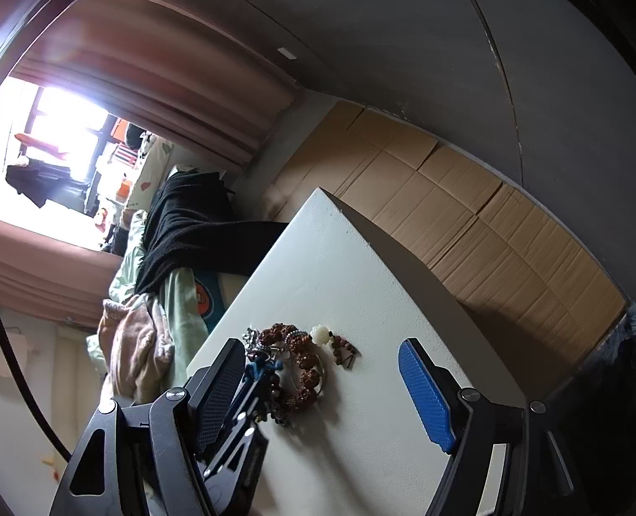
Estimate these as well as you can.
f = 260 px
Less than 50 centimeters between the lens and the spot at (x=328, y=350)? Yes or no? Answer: Yes.
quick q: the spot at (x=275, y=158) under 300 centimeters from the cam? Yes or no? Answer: Yes.
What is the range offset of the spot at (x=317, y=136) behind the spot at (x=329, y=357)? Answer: 91.4 centimeters.
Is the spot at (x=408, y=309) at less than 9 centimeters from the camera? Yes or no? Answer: No.
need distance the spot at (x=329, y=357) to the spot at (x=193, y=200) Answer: 102.4 centimeters.
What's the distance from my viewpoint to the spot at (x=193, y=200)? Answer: 101.5 centimeters.
